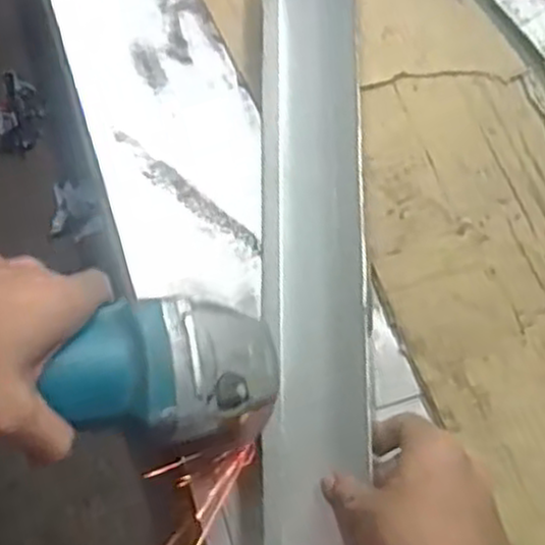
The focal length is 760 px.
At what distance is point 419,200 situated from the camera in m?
0.537

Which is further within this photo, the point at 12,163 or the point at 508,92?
the point at 12,163

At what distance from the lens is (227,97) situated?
551mm

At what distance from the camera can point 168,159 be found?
0.529m

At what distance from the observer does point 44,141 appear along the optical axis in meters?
1.386

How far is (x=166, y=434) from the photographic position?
14.17 inches

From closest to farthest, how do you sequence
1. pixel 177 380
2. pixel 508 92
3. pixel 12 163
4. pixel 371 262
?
pixel 177 380, pixel 371 262, pixel 508 92, pixel 12 163

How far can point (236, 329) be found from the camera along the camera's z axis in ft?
1.335

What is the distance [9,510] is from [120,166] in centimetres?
83.6

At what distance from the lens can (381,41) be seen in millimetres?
563

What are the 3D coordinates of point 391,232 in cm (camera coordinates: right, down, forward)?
(7.9, -2.6, 52.5)

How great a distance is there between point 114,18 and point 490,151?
0.285 metres

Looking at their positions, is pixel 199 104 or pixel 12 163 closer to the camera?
pixel 199 104

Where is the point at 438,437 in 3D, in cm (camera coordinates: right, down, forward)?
(8.5, 8.5, 40.0)

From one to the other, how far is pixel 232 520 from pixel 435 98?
1.067 ft

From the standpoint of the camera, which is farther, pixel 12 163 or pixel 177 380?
pixel 12 163

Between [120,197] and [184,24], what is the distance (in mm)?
142

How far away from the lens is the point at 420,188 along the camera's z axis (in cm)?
53.9

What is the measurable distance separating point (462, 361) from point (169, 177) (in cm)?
23.0

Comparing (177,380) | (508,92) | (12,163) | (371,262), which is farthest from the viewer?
(12,163)

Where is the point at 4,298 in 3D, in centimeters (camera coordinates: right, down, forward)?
(-11.7, 1.2, 32.1)

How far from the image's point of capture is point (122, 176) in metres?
0.524

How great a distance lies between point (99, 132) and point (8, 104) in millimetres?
914
